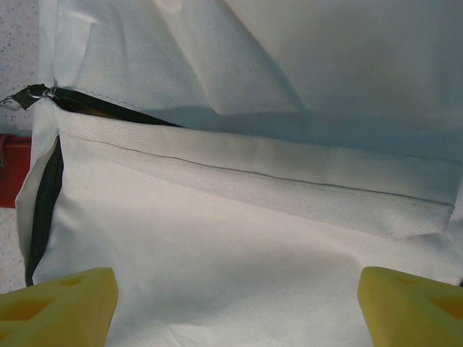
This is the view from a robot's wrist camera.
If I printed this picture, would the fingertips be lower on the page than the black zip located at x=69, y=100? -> yes
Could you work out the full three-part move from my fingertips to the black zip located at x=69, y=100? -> left by 9.2cm / up by 4.1cm / forward by 8.9cm
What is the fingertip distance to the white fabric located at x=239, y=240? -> 9.9cm
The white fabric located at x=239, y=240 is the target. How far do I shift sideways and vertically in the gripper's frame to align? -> right by 0.3cm / down by 5.1cm
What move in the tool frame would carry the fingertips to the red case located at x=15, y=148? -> left by 22.3cm / down by 2.8cm / forward by 19.9cm
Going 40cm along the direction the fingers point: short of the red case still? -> no
